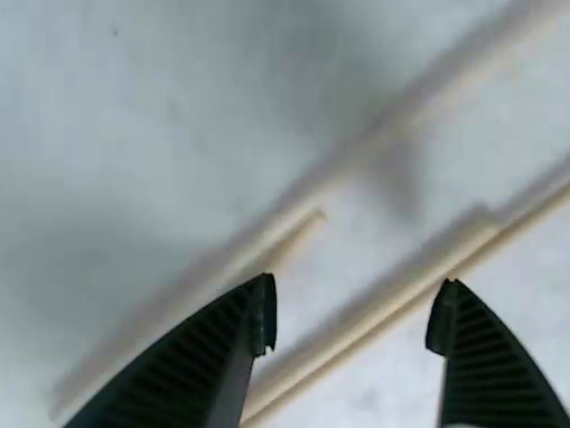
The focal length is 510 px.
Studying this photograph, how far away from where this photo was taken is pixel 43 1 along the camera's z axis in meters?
0.133

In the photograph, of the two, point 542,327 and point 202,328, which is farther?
point 542,327

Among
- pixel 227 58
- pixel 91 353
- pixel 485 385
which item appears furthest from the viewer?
pixel 91 353

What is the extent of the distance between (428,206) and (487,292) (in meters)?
0.034

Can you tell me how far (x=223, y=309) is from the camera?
0.119 meters

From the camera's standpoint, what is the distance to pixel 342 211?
0.148m

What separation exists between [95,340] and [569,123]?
156mm

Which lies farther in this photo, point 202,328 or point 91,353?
point 91,353

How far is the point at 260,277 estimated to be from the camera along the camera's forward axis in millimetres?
129

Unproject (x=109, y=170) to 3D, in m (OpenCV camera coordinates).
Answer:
(-0.051, -0.012, 0.148)

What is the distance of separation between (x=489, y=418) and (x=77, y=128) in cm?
12.4

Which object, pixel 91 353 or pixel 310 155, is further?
pixel 91 353

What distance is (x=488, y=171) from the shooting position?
0.142m

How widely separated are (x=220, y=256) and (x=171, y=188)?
0.025 metres

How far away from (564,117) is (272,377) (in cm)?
11.7

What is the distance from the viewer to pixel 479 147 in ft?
0.458

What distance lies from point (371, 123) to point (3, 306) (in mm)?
129

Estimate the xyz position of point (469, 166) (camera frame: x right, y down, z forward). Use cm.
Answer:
(5.1, -1.3, 14.1)

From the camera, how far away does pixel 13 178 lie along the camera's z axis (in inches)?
5.90

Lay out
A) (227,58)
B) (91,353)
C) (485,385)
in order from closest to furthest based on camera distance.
(485,385) < (227,58) < (91,353)

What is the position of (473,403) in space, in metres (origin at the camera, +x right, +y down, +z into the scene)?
(0.032, 0.033, 0.087)

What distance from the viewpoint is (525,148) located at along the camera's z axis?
0.455 feet

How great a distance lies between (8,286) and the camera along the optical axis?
163mm
